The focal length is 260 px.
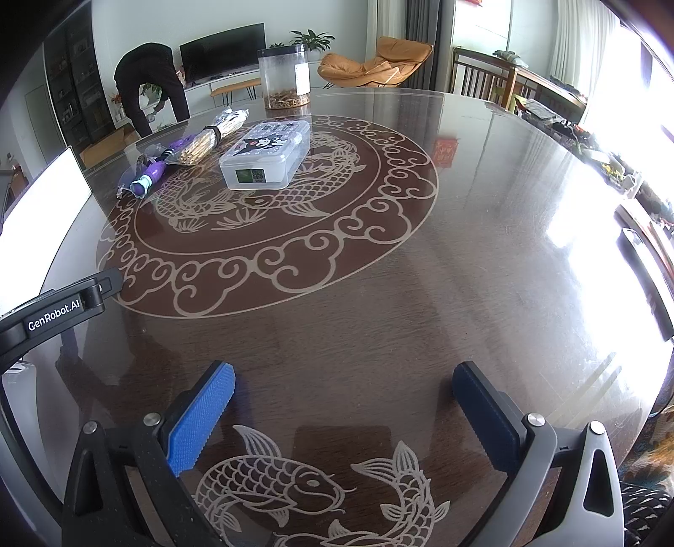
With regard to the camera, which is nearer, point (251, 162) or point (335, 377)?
point (335, 377)

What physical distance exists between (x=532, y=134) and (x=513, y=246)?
455 millimetres

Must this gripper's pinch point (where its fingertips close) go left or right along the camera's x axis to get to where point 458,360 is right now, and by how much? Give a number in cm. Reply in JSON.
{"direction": "right", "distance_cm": 5.6}

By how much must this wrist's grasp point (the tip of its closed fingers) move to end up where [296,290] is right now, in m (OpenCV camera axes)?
(-0.025, -0.036, 0.009)

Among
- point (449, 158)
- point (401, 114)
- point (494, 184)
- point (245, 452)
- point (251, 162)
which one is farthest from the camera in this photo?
point (401, 114)

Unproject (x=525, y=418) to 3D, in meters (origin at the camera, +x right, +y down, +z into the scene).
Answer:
(0.061, 0.043, 0.062)

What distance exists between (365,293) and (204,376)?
0.089 metres

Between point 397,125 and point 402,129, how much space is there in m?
0.016

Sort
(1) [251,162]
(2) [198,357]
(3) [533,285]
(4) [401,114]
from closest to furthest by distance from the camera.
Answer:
(2) [198,357], (3) [533,285], (1) [251,162], (4) [401,114]

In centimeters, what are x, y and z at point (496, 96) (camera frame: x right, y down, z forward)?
(128.3, -159.1, 139.7)

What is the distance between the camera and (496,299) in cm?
13.4

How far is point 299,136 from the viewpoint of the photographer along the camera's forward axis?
7.80 inches

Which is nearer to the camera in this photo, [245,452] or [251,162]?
[245,452]

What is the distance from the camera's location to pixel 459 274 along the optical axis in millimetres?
145

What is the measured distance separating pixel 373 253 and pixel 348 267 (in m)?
0.019

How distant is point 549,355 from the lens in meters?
0.111

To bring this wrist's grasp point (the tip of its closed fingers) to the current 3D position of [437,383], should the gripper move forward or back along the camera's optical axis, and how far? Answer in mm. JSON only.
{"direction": "back", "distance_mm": 21}

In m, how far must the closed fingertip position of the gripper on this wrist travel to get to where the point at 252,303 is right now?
0.057

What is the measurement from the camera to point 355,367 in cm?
11.4

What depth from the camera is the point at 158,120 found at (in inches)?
69.33

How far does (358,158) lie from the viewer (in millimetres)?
225

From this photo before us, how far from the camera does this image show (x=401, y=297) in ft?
0.446

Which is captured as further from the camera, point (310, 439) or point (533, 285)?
point (533, 285)

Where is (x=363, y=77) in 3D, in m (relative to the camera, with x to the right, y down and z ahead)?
(0.149, -1.434, 1.320)

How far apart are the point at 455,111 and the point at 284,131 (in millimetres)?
365

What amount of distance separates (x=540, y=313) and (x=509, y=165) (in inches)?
8.57

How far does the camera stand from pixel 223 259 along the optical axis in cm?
15.3
